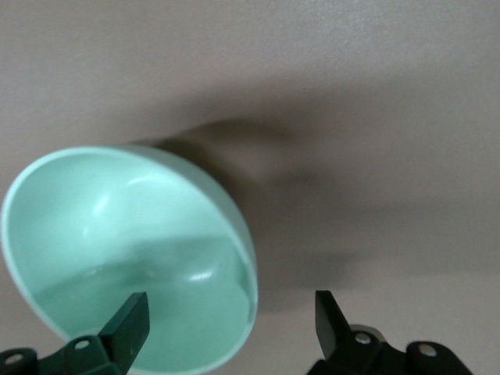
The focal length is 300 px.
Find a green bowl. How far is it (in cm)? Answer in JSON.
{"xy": [117, 234], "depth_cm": 20.0}
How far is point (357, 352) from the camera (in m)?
0.10
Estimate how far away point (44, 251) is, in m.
0.17
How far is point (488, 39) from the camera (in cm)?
13.0
